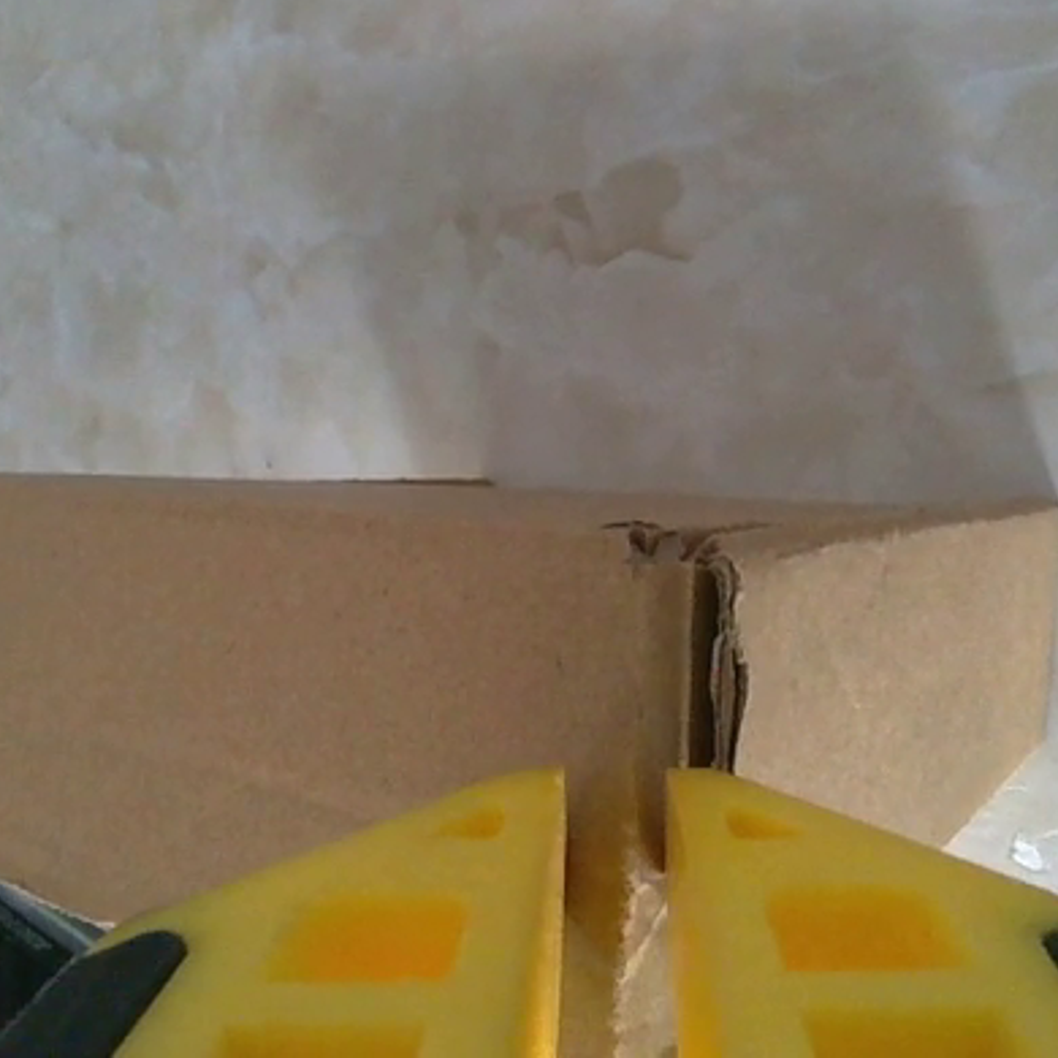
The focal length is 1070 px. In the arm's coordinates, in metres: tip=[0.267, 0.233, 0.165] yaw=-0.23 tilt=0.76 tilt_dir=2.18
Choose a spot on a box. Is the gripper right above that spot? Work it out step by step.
Box: pixel (115, 693)
Going straight down, the gripper lands at: (620, 821)
Offset right in the image ≈ -0.073 m
Offset up in the image ≈ 0.002 m
Image right, in the arm's axes = (cos(yaw), sin(yaw)) = (cos(-0.23), sin(-0.23)) = (0.974, -0.228)
Image up, in the arm's axes = (-sin(yaw), cos(yaw)) = (0.228, 0.974)
Move = offset right × image right + offset up × image up = -0.073 × (0.974, -0.228) + 0.002 × (0.228, 0.974) = (-0.071, 0.019) m
Goal = tip + move = (0.267, 0.233) + (-0.071, 0.019) = (0.196, 0.252) m
Length of the move = √((-0.071)² + 0.019²) = 0.073 m
Lined up (within 0.02 m)? 0.073 ≥ 0.02, so no
